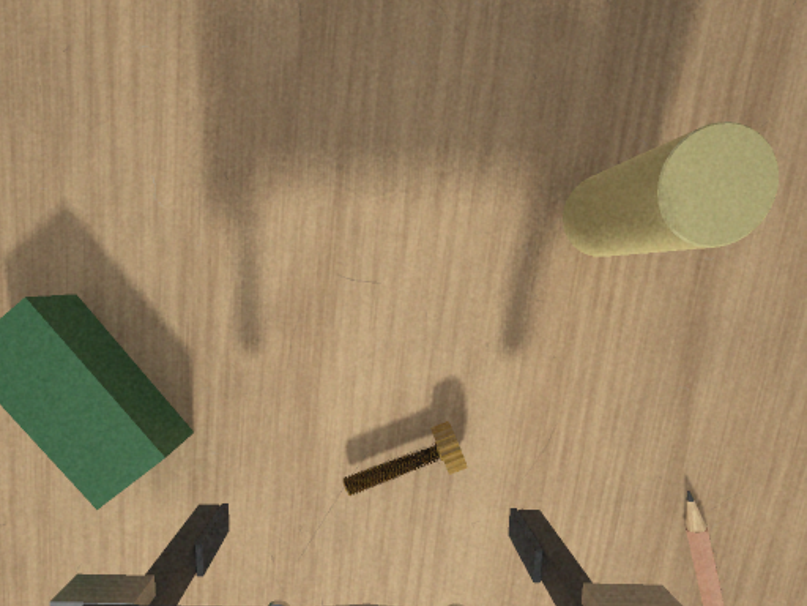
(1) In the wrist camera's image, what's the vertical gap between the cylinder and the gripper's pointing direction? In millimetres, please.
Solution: 97 millimetres up
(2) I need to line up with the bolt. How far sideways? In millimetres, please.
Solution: 13 millimetres to the right
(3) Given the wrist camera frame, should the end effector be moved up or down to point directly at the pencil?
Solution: down
